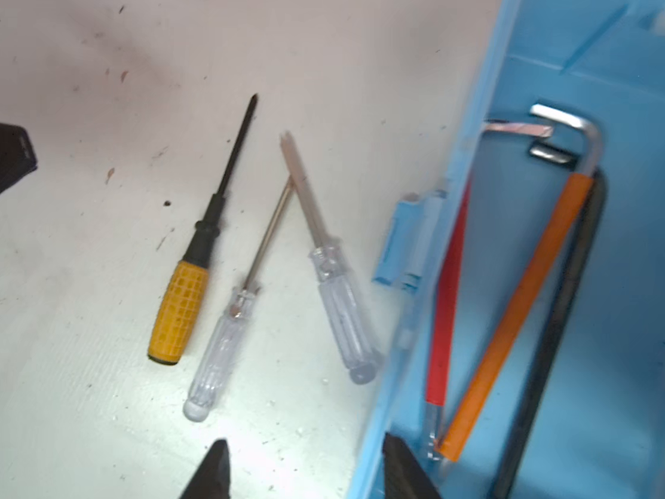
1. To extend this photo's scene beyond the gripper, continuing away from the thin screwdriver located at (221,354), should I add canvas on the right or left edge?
right
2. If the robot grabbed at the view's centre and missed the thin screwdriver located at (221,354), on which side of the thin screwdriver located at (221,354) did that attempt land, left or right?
right
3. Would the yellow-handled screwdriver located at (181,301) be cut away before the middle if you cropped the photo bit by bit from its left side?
yes
